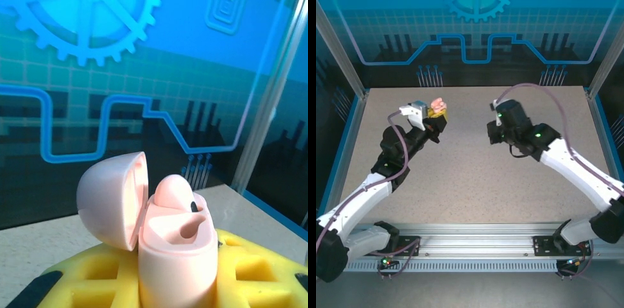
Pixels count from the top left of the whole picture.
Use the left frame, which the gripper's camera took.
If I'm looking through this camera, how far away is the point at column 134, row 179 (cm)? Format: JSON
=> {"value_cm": 7.7}
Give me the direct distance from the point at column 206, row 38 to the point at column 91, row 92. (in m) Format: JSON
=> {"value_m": 0.311}
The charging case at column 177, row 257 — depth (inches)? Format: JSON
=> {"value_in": 2.2}
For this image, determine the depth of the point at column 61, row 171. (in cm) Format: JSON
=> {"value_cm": 55.1}
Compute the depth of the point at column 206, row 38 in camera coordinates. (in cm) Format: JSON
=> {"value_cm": 59.7}
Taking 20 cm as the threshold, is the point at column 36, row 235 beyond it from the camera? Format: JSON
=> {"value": true}
